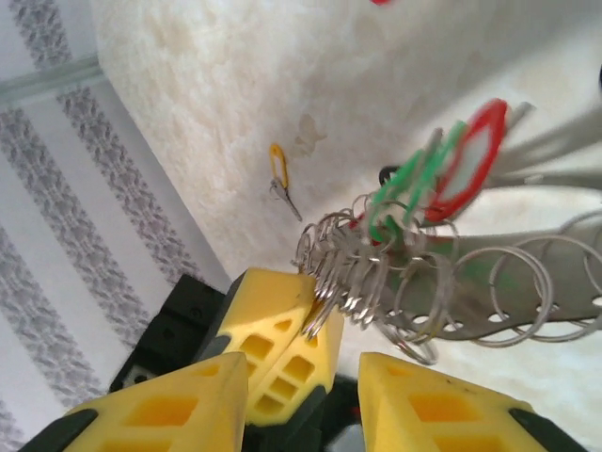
I'd like to know the distance between point (190,205) and the yellow key seen at (278,169). I need it in cm. Use a full sentence. -> The real-world distance between point (190,205) and the yellow key seen at (278,169) is approximately 41.4 centimetres.
I'd like to know the distance between point (104,310) and point (432,125). I need it in cm. Use a full sentence. -> The real-world distance between point (104,310) and point (432,125) is approximately 73.1 centimetres.
I'd like to know the distance between point (362,48) and point (546,96). I need it in cm. Use a full sentence. -> The real-world distance between point (362,48) and point (546,96) is approximately 10.6 centimetres.
I'd like to know the distance between point (299,189) and point (273,432). I need it in cm. Use a full sentence. -> The real-world distance between point (299,189) and point (273,432) is approximately 24.0 centimetres.
Is it the case that the yellow key seen at (278,169) lies farther from the camera than point (190,205)? Yes or no? -> No.
camera to point (299,189) distance pls
I need it in cm. Tell me briefly. -> The photo places point (299,189) at a depth of 36.3 centimetres.
point (546,96) or point (362,48) nearer to camera
Use a full sentence. -> Checking point (546,96) against point (362,48), the one with less depth is point (546,96).
In this picture, how far from the camera is point (104,310) in cm? Tell me briefly. -> The range from the camera to point (104,310) is 73.0 centimetres.
